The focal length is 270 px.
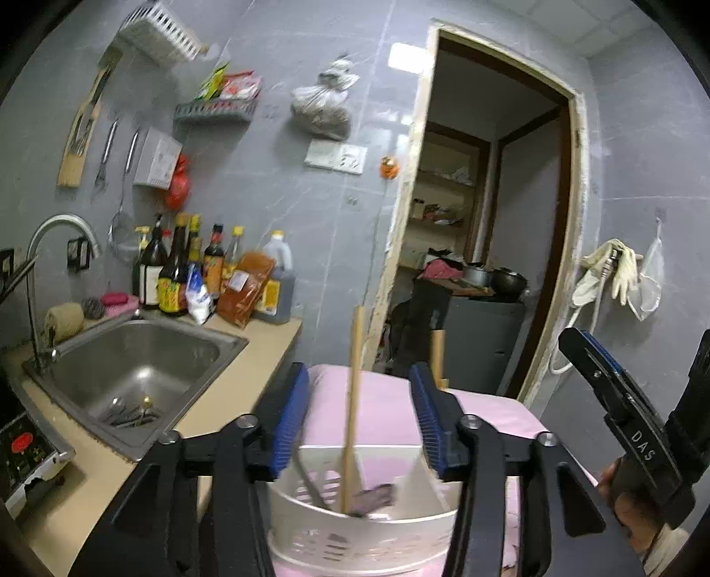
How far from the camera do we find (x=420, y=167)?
1.991m

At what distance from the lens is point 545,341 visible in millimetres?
902

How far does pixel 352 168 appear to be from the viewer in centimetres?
73.5

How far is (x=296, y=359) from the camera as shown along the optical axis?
861mm

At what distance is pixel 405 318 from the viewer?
1.766 m

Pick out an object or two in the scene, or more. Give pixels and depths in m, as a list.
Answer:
- white holder (355, 528): 0.124 m
- wooden chopstick (351, 409): 0.200 m

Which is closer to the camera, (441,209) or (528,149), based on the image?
(528,149)

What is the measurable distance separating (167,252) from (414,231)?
1831mm

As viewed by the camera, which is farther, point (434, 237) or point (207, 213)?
point (434, 237)

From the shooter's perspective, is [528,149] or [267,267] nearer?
[267,267]

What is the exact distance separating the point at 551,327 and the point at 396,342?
109.9 cm

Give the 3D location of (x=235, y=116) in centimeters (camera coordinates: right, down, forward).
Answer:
(-35.7, -54.2, 61.2)

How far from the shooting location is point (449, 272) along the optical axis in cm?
183.4

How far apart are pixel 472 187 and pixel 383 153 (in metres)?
1.564

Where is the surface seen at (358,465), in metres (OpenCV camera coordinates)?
(0.002, 0.135, 0.192)

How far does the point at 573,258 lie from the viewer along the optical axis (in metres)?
0.804

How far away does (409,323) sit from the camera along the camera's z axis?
1670 millimetres

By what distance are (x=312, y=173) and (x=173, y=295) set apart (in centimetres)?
51.6
